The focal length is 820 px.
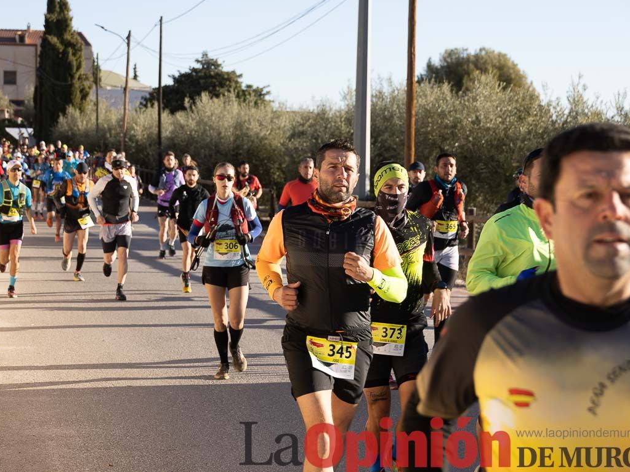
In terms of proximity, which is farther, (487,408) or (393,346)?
(393,346)

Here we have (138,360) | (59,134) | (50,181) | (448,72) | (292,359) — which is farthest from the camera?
(59,134)

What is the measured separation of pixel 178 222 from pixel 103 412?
219 inches

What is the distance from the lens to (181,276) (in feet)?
44.7

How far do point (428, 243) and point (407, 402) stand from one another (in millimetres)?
3476

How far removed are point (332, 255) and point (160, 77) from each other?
35772mm

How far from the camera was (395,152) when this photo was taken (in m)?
24.3

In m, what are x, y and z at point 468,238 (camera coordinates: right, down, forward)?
(2.95, 0.05, 15.93)

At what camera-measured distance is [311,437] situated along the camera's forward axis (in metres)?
3.97

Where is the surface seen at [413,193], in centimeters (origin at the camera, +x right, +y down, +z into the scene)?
(109, -47, 913)

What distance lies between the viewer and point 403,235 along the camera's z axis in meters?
5.19

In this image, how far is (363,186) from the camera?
17.7 m

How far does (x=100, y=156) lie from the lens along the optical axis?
4731 centimetres

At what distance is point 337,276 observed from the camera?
4.31m

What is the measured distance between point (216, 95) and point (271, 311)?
56549 mm

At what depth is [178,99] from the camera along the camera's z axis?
6603cm

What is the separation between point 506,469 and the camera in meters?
2.04

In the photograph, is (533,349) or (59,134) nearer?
(533,349)

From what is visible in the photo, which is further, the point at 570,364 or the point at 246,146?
the point at 246,146

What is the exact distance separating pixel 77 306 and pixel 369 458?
7412 millimetres

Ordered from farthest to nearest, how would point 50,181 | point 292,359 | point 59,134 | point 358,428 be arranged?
1. point 59,134
2. point 50,181
3. point 358,428
4. point 292,359

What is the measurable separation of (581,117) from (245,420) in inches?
650

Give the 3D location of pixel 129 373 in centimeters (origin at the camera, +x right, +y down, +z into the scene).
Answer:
(-176, 130, 777)
